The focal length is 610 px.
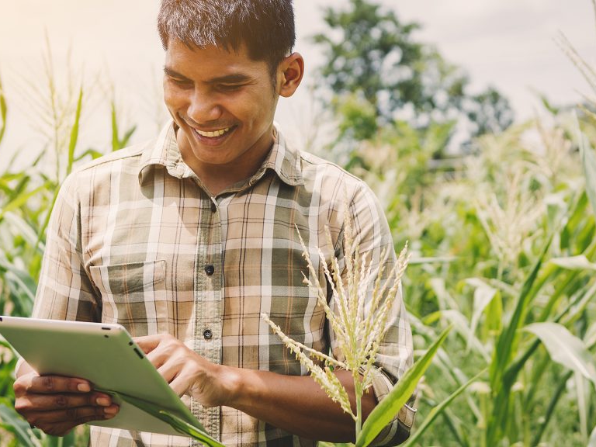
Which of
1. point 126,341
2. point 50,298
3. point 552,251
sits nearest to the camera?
point 126,341

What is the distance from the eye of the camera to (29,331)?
33.2 inches

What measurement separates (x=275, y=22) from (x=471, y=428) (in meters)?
1.75

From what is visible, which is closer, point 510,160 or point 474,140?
point 510,160

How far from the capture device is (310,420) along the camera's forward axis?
42.3 inches

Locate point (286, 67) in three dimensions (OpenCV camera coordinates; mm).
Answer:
(-23, -320, 1251)

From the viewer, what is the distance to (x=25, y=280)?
152 centimetres

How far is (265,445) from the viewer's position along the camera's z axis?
1.21 m

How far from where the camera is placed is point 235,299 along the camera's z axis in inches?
47.4

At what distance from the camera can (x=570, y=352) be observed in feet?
4.41

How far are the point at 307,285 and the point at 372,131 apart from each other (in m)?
14.2

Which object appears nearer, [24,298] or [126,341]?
[126,341]

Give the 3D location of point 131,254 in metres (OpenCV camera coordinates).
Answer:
(-0.32, 0.06, 1.20)

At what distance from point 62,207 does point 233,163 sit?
351mm

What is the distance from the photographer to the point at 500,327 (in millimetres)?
1838

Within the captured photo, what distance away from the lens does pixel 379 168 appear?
5.13 metres

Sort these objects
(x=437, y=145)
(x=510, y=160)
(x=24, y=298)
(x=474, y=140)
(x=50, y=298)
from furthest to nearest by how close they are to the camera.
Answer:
(x=437, y=145) → (x=474, y=140) → (x=510, y=160) → (x=24, y=298) → (x=50, y=298)

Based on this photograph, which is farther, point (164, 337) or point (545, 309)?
point (545, 309)

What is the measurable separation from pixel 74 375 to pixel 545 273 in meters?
1.14

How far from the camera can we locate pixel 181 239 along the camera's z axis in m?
1.21

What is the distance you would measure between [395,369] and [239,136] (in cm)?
52

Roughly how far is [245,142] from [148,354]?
1.47 feet

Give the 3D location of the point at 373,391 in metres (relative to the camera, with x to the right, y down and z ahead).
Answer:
(0.14, 0.31, 1.11)
